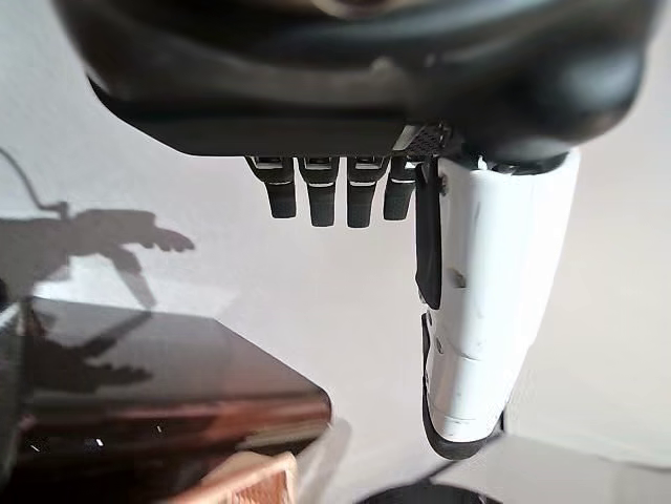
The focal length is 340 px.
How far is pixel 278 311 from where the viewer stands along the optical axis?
0.77 metres

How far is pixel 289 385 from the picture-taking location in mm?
387

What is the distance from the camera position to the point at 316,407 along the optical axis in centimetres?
36.3

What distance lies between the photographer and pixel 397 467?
102.3 centimetres

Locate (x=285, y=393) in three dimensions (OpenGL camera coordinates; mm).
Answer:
(-63, -155, -362)

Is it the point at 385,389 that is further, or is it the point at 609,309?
the point at 609,309

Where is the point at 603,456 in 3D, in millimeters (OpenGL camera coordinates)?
(1078, -871, -1411)

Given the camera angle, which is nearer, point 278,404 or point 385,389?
point 278,404

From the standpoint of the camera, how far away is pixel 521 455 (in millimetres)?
1411

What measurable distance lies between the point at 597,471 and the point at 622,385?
0.35 m

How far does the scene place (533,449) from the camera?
147.2cm

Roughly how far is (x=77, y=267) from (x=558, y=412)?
182.0 centimetres

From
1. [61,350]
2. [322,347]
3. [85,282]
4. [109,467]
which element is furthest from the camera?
[322,347]

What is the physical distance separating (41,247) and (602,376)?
184.4 centimetres

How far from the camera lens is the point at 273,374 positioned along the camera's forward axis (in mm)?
415

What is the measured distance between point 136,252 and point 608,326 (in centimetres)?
168.0

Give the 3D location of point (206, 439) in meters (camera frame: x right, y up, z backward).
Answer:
(-0.112, -0.155, -0.275)

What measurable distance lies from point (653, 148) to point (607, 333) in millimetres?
744

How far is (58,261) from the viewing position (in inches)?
20.05

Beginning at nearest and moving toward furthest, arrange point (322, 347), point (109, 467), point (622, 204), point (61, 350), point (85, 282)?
point (109, 467) → point (61, 350) → point (85, 282) → point (322, 347) → point (622, 204)

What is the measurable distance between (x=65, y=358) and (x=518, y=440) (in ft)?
5.95

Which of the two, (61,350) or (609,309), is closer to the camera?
(61,350)

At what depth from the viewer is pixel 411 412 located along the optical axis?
1.09m
